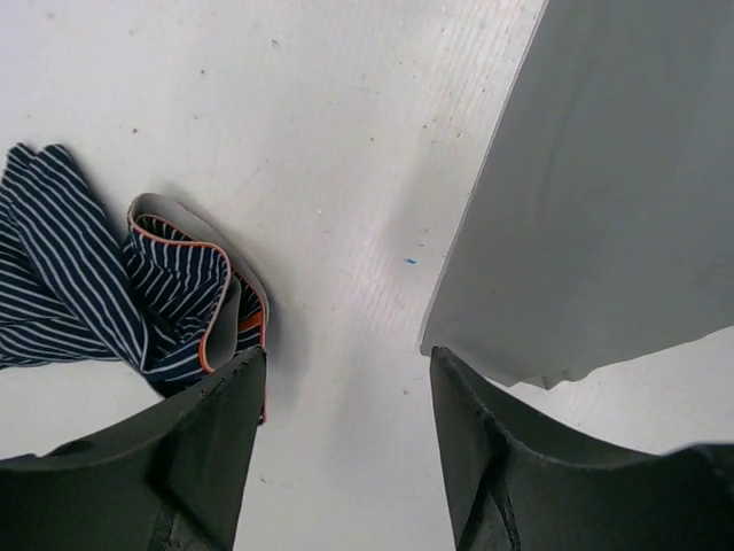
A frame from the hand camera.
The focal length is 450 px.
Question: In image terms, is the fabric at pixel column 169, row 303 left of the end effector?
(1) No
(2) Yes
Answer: 2

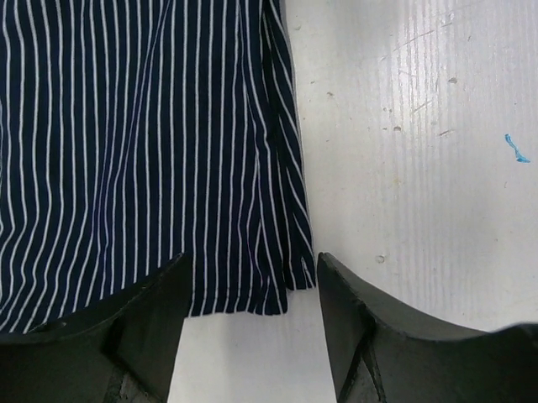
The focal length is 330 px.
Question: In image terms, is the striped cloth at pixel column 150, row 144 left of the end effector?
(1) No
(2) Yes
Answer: 2

